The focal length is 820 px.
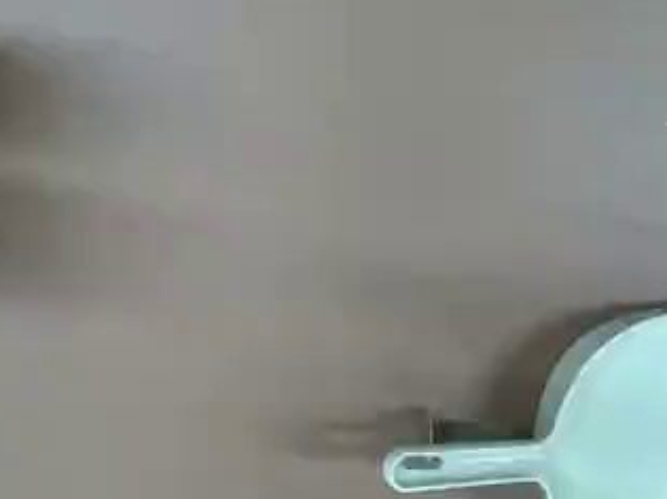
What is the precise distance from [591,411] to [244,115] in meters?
0.358

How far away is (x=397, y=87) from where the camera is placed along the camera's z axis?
628 mm

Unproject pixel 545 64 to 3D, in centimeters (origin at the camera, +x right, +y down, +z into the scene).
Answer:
(15.8, -13.9, 63.6)

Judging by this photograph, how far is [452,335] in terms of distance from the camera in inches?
25.78

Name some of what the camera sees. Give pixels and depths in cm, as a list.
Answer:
- dustpan [636, 445]: 67.1 cm

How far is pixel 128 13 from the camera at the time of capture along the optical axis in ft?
1.988

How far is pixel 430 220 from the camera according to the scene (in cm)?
64.2

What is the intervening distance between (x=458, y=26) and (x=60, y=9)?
0.296 meters

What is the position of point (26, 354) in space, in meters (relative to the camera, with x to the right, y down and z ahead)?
(-0.241, 0.082, 0.628)

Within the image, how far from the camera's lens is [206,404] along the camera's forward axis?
25.35 inches

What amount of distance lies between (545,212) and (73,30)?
15.12 inches

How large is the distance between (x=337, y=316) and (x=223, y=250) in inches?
4.05

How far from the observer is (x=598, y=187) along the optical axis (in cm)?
65.0

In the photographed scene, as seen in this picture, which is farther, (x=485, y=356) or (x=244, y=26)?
(x=485, y=356)

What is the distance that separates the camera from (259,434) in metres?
0.650

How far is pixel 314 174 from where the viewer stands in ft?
2.069
